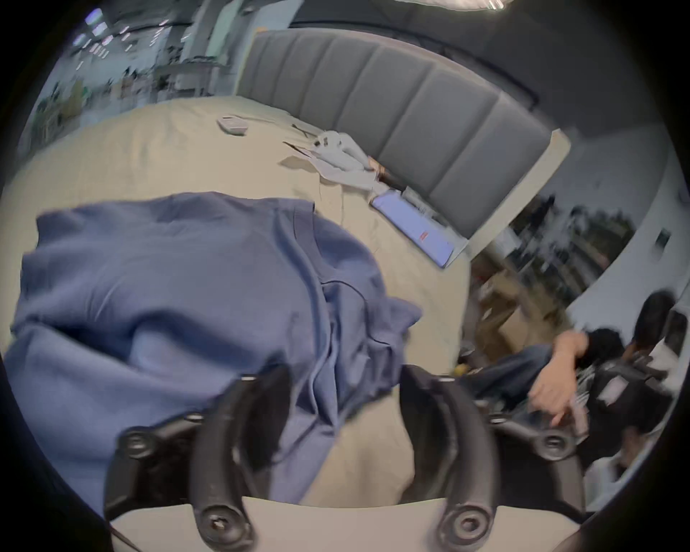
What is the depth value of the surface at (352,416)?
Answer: 0.119m.
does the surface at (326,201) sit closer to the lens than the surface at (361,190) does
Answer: Yes.
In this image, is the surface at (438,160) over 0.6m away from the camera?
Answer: No.
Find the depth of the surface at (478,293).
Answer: 1.541m.
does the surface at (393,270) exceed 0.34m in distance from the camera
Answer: No.
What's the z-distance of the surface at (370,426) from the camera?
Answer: 0.118m.
